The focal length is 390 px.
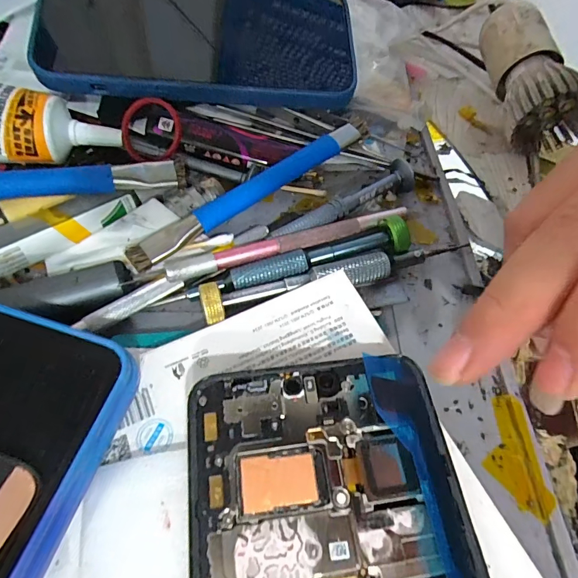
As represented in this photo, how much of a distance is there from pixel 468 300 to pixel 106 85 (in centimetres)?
20.1

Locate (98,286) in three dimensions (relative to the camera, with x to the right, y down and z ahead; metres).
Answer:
(-0.076, -0.001, 0.156)

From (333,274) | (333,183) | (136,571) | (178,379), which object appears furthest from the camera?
(333,183)

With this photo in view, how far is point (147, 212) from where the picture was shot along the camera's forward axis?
17.6cm

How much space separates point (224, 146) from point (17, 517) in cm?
16.8

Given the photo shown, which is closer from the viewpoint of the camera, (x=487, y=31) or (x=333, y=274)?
(x=333, y=274)

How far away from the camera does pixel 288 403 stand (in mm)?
126

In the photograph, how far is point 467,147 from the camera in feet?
0.796

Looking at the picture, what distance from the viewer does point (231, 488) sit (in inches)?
4.42

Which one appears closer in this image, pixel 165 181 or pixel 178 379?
pixel 178 379

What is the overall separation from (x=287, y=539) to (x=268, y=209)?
14.5 cm

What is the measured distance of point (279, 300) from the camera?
0.157 metres

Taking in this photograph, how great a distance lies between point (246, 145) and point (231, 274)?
7.4cm

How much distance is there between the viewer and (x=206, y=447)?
0.383 feet

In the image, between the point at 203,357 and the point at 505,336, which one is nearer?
the point at 505,336

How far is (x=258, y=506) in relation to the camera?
0.362 ft

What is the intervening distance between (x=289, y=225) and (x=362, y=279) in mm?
43

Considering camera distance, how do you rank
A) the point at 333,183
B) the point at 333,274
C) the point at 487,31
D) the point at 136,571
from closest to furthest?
the point at 136,571, the point at 333,274, the point at 333,183, the point at 487,31

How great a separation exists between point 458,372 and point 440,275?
7.5cm

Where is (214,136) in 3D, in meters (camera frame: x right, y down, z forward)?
(-0.037, -0.077, 0.197)

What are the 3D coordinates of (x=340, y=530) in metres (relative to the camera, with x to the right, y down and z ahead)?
(0.014, 0.067, 0.109)

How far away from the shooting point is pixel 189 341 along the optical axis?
148mm

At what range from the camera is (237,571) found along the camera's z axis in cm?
10.2
